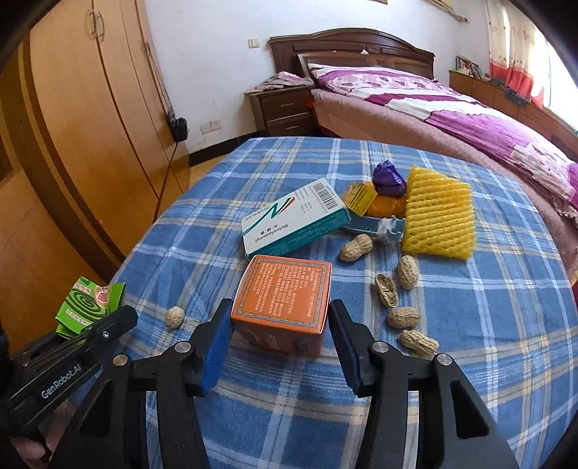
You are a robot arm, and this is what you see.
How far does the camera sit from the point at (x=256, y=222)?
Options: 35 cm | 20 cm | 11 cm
20 cm
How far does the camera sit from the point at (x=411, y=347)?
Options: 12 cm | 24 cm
12 cm
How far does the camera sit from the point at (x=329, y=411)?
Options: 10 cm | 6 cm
10 cm
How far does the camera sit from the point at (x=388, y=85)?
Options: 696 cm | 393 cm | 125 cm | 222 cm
125 cm
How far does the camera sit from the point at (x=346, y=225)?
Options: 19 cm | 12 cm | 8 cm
19 cm
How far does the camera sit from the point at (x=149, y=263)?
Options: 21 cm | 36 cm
21 cm
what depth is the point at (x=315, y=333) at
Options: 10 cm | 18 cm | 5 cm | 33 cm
10 cm
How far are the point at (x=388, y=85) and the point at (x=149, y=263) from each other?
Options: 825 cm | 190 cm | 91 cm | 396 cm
190 cm
